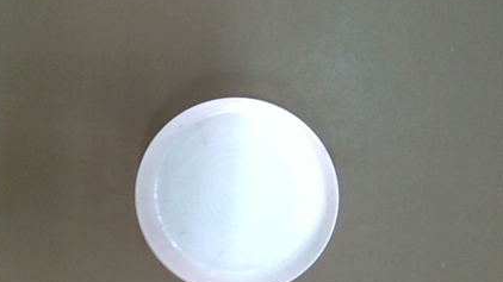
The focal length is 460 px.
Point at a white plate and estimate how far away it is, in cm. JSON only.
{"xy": [236, 187], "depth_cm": 43.7}
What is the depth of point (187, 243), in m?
0.453
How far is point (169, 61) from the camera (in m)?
0.431
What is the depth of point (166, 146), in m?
0.438
